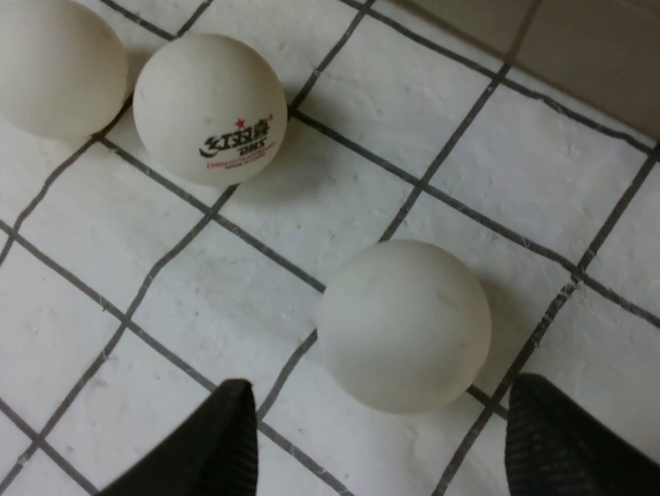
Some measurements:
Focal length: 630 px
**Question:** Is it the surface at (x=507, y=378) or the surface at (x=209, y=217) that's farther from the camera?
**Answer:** surface at (x=209, y=217)

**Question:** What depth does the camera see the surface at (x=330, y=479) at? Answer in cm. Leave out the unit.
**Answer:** 16.1

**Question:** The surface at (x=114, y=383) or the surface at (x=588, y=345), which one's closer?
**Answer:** surface at (x=588, y=345)

